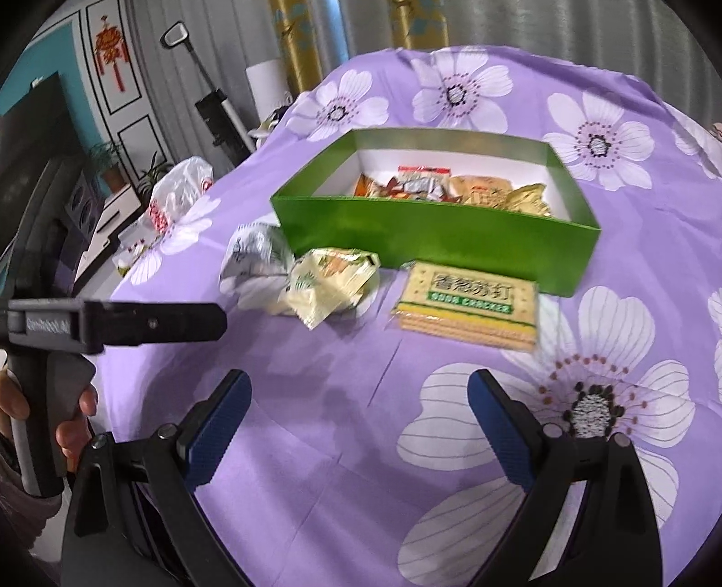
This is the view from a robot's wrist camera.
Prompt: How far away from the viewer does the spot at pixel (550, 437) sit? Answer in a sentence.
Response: The range from the camera to the spot at pixel (550, 437) is 2.4 inches.

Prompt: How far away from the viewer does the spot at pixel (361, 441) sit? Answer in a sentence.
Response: The range from the camera to the spot at pixel (361, 441) is 5.7 inches.

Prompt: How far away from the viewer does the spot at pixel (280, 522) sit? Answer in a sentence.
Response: The range from the camera to the spot at pixel (280, 522) is 4.5 inches.

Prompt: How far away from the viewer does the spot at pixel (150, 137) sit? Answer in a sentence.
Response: The range from the camera to the spot at pixel (150, 137) is 60.0 inches.

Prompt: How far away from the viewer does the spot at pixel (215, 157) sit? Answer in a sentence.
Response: The range from the camera to the spot at pixel (215, 157) is 61.3 inches.

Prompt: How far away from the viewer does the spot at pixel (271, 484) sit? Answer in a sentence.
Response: The range from the camera to the spot at pixel (271, 484) is 5.2 inches.

